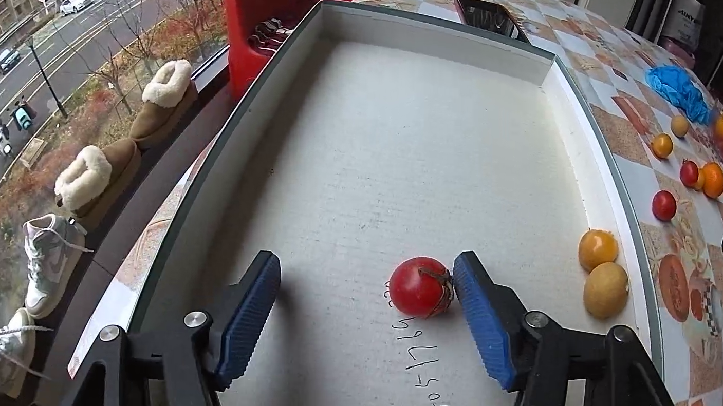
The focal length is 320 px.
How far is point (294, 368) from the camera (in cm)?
10.2
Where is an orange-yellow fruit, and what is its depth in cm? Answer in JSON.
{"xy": [598, 249], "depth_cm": 12.7}
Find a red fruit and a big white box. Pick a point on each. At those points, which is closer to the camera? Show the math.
Red fruit: at (420, 286), depth ≈ 10.9 cm
Big white box: at (415, 141), depth ≈ 18.4 cm
Compare the depths: 10.9 < 18.4
Closer to the camera: red fruit
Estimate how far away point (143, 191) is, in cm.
64.5
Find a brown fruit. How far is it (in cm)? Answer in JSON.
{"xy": [606, 289], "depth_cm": 10.7}
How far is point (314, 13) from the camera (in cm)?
21.9
